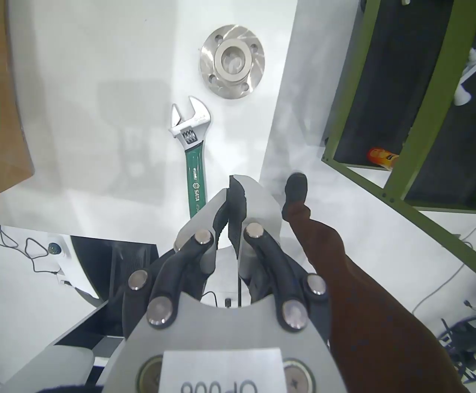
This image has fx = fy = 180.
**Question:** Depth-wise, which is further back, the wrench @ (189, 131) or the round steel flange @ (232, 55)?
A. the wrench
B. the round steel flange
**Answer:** A

